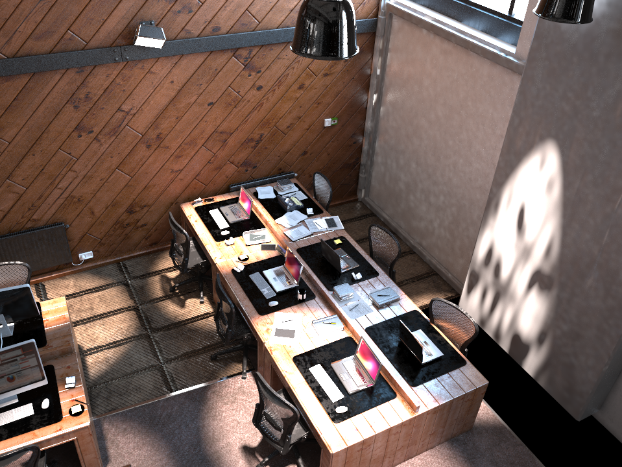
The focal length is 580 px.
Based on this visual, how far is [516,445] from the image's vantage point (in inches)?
230

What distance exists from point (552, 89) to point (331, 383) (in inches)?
132

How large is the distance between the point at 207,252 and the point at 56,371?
2.25 meters

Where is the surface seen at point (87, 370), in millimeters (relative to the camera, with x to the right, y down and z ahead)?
(-2448, 1504, 6289)

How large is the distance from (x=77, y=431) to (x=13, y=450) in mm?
637

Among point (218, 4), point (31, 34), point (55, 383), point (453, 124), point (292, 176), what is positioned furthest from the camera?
point (292, 176)

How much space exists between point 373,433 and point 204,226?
349cm

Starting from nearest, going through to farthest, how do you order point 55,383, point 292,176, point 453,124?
1. point 55,383
2. point 453,124
3. point 292,176

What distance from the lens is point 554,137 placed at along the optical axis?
5346mm

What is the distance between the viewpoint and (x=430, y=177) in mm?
7685

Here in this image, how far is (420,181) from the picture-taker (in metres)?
7.90

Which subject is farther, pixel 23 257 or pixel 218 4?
pixel 23 257

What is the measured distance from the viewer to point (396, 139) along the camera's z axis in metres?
8.15

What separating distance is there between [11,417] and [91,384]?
1.27 metres

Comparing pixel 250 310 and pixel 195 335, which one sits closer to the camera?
pixel 250 310

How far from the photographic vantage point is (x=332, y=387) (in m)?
5.34

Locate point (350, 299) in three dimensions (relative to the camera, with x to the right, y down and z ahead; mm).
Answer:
(436, 726, 6358)

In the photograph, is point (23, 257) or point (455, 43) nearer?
point (455, 43)

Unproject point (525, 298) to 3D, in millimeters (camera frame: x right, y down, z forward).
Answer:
(2293, 698, 6205)

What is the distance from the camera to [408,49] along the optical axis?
743 cm

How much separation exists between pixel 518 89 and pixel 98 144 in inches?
185

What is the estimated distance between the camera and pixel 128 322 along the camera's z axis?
6915 mm

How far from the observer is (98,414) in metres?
5.85
